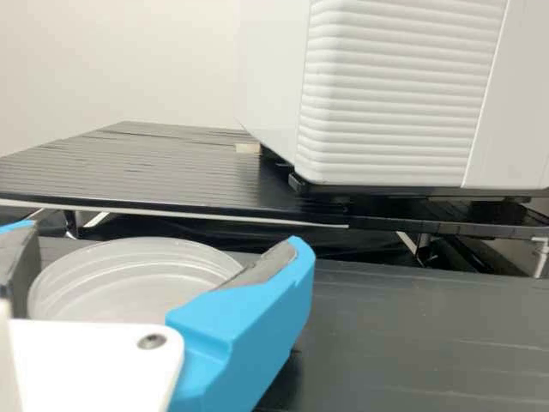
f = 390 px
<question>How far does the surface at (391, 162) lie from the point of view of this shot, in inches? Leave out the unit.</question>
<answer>11.6</answer>
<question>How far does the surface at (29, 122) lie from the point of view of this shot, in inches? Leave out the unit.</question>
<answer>43.2</answer>
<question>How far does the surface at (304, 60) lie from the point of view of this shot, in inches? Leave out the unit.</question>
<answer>11.7</answer>
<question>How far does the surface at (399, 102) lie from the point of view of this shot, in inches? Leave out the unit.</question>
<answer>11.0</answer>
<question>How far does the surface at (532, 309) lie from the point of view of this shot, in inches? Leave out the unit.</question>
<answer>8.4</answer>
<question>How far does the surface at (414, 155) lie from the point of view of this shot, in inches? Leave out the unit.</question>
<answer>11.6</answer>
